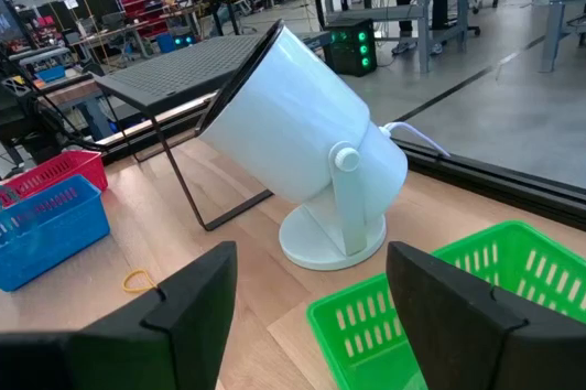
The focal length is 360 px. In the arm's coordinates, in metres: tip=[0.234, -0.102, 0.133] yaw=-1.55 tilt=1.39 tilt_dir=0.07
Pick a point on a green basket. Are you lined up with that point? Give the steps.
Green basket: at (505, 274)
Where the gripper would land if it went straight down: below the image
Offset right in the image ≈ 0.110 m
Offset up in the image ≈ 0.094 m
Image right, in the arm's axes = (cos(yaw), sin(yaw)) = (cos(-1.55), sin(-1.55)) = (0.021, -1.000)
Image up, in the arm's axes = (-sin(yaw), cos(yaw)) = (1.000, 0.021)
Move = offset right * image right + offset up * image up = 0.110 * (0.021, -1.000) + 0.094 * (1.000, 0.021) = (0.096, -0.108) m
Goal = tip + move = (0.234, -0.102) + (0.096, -0.108) = (0.330, -0.210) m
Length of the move = sqrt(0.096^2 + (-0.108)^2) = 0.144 m
Lined up (within 0.02 m)? 0.144 >= 0.02, so no
